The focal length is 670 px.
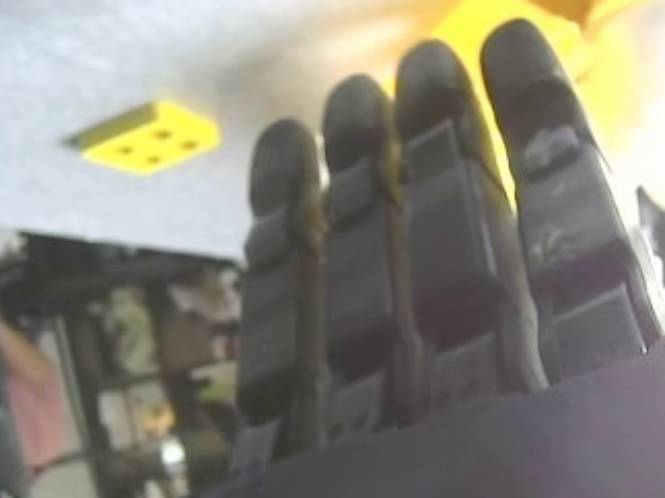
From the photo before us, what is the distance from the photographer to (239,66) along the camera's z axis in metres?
0.271

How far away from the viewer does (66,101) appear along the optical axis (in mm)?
262

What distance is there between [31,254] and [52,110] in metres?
1.054

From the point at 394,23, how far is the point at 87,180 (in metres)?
0.165

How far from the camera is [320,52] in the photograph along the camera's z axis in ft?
0.900

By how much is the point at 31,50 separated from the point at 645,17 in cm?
20.0

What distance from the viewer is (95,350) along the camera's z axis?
1.589 m

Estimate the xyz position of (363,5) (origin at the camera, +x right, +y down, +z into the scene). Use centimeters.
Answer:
(1.1, -8.5, 25.1)

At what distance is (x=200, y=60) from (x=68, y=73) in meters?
0.046

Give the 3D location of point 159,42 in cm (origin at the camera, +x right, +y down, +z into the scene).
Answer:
(-5.8, -6.9, 24.1)

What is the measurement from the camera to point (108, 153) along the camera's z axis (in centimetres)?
29.8

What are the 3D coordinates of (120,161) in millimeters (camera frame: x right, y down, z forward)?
(-93, -38, 307)

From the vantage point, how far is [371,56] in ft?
0.946

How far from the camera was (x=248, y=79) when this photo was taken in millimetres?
280

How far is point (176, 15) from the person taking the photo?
0.229 meters

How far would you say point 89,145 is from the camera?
0.292 m

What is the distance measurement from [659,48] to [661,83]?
0.48 inches
